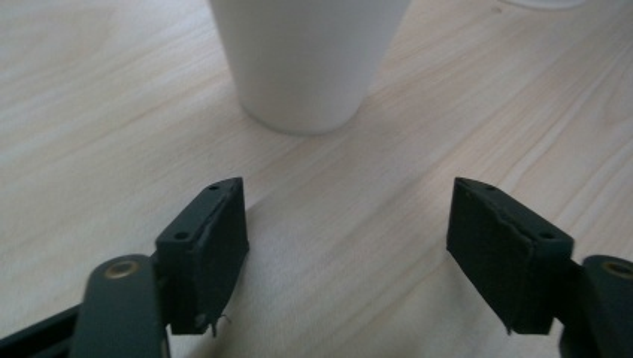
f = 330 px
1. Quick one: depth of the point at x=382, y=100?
14.4 centimeters
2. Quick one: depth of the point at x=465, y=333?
10.2 centimeters
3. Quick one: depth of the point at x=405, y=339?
9.9 centimeters
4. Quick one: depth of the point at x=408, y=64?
15.6 centimeters
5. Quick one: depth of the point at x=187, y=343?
8.3 centimeters
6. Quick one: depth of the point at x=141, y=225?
10.9 centimeters
